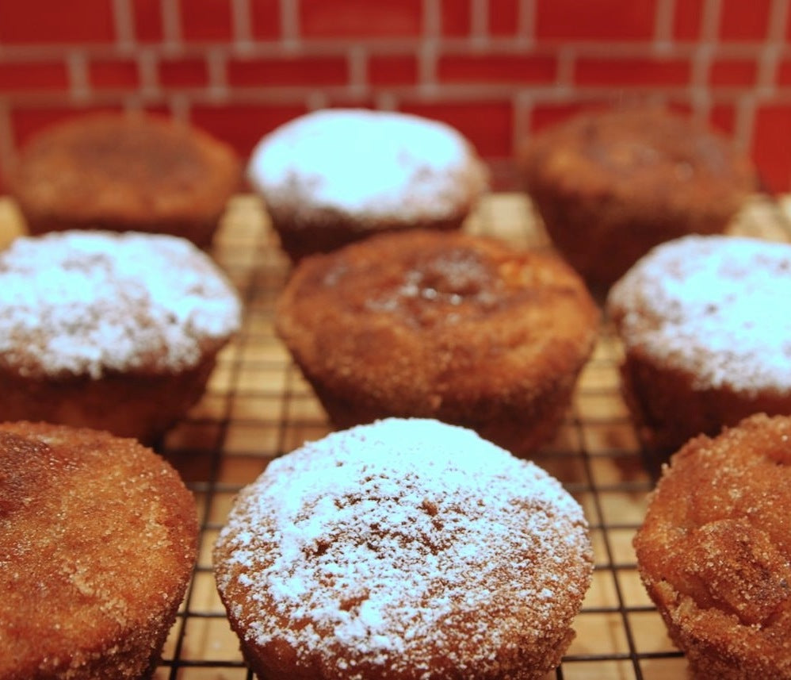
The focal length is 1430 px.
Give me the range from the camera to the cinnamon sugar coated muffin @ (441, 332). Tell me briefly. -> The distance from the camera to the cinnamon sugar coated muffin @ (441, 332) is 33.4 cm.
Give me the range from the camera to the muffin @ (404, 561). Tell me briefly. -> The distance from the camera to the muffin @ (404, 561) is 27.5 cm.
